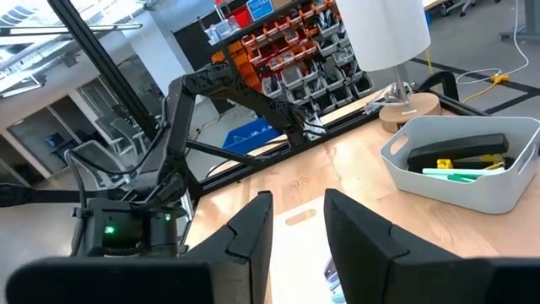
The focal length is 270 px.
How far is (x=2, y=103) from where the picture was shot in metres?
4.400

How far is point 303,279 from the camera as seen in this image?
0.437 meters

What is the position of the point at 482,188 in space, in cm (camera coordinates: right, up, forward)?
(28.9, -4.8, 36.9)

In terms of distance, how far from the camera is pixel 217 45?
268.4cm

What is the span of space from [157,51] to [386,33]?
506.7cm

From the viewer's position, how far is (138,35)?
4.715 m

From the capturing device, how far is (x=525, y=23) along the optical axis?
8.392 feet

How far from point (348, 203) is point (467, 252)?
0.377 meters

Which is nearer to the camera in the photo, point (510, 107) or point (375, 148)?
point (375, 148)

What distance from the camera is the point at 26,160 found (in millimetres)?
4612

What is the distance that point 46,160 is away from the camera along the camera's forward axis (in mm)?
4696

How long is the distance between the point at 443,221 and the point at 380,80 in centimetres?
253.7

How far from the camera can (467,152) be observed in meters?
0.438

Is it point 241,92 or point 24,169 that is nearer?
point 241,92

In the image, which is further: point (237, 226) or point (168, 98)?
point (168, 98)

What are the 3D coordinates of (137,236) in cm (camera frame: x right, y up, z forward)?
(-19.1, -11.7, 38.6)

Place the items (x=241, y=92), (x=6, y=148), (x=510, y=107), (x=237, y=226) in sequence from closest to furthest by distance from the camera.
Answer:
(x=237, y=226) < (x=241, y=92) < (x=510, y=107) < (x=6, y=148)

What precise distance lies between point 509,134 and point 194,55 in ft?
15.360

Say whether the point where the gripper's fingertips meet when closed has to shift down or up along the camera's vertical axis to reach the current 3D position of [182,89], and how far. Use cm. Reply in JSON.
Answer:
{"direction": "up", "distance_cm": 13.7}

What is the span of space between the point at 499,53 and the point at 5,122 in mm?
6876

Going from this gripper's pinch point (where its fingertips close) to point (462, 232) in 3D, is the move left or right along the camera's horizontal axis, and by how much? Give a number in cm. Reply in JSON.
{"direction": "right", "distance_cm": 26.3}

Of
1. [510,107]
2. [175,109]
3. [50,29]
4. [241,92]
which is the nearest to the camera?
[175,109]

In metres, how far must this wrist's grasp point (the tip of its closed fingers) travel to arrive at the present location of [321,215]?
0.383

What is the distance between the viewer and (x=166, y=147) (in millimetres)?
439

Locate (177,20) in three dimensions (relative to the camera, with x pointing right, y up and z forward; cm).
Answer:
(-158.2, 224.6, 456.9)

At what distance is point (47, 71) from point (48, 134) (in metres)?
1.055

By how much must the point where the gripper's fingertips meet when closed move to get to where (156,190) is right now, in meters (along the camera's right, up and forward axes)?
(-0.181, -0.036, 0.295)
